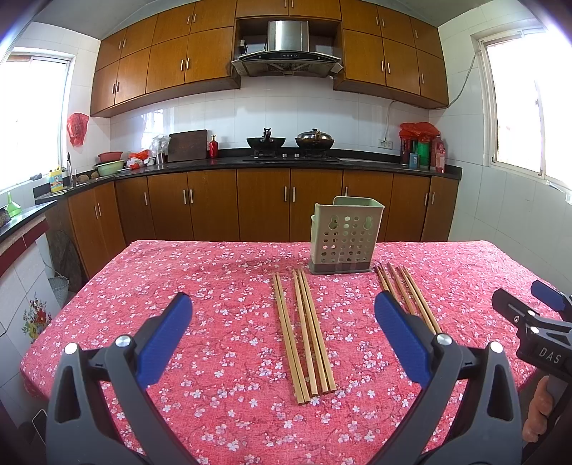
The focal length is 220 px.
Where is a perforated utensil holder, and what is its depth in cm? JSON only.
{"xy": [346, 226], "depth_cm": 39.8}
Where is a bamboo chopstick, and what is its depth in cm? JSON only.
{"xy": [296, 284], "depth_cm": 39.2}
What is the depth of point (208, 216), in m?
1.627
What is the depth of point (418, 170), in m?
1.567
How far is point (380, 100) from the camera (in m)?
1.804
